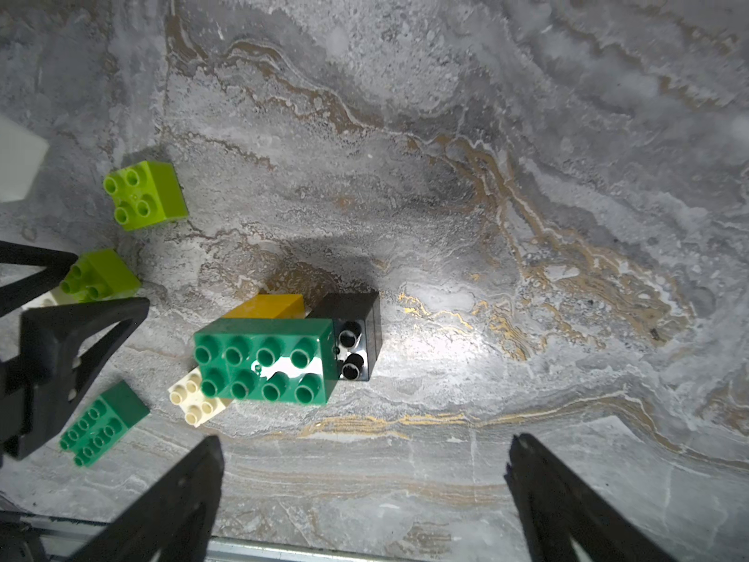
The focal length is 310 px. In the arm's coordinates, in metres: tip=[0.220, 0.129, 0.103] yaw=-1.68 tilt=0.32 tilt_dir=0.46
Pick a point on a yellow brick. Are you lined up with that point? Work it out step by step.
Yellow brick: pixel (272, 306)
Spot straight below the gripper: (401, 332)
Error right in the image ≈ -0.070 m
Error up in the image ≈ 0.018 m
Image right, in the arm's axes = (cos(yaw), sin(yaw)) = (cos(-1.68), sin(-1.68)) = (-0.109, -0.994)
Image up, in the arm's axes = (-sin(yaw), cos(yaw)) = (0.994, -0.109)
Move = error right × image right + error up × image up = -0.070 × (-0.109, -0.994) + 0.018 × (0.994, -0.109) = (0.026, 0.068) m
New position = tip + move = (0.220, 0.129) + (0.026, 0.068) = (0.246, 0.197) m
Distance to move = √(0.026² + 0.068²) = 0.073 m
Lined up (within 0.02 m)? 0.073 ≥ 0.02, so no
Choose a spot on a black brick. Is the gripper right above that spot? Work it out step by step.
Black brick: pixel (357, 316)
Spot straight below the gripper: (401, 332)
Error right in the image ≈ -0.018 m
Error up in the image ≈ 0.020 m
Image right, in the arm's axes = (cos(yaw), sin(yaw)) = (cos(-1.68), sin(-1.68)) = (-0.109, -0.994)
Image up, in the arm's axes = (-sin(yaw), cos(yaw)) = (0.994, -0.109)
Move = error right × image right + error up × image up = -0.018 × (-0.109, -0.994) + 0.020 × (0.994, -0.109) = (0.022, 0.016) m
New position = tip + move = (0.220, 0.129) + (0.022, 0.016) = (0.242, 0.145) m
Distance to move = √(0.022² + 0.016²) = 0.027 m
Lined up (within 0.02 m)? 0.027 ≥ 0.02, so no
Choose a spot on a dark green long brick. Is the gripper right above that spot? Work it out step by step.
Dark green long brick: pixel (267, 361)
Spot straight below the gripper: (401, 332)
Error right in the image ≈ -0.053 m
Error up in the image ≈ 0.007 m, ignoring height (the point only appears below the landing spot because of the viewpoint)
Image right, in the arm's axes = (cos(yaw), sin(yaw)) = (cos(-1.68), sin(-1.68)) = (-0.109, -0.994)
Image up, in the arm's axes = (-sin(yaw), cos(yaw)) = (0.994, -0.109)
Move = error right × image right + error up × image up = -0.053 × (-0.109, -0.994) + 0.007 × (0.994, -0.109) = (0.013, 0.052) m
New position = tip + move = (0.220, 0.129) + (0.013, 0.052) = (0.233, 0.181) m
Distance to move = √(0.013² + 0.052²) = 0.054 m
Lined up (within 0.02 m)? 0.054 ≥ 0.02, so no
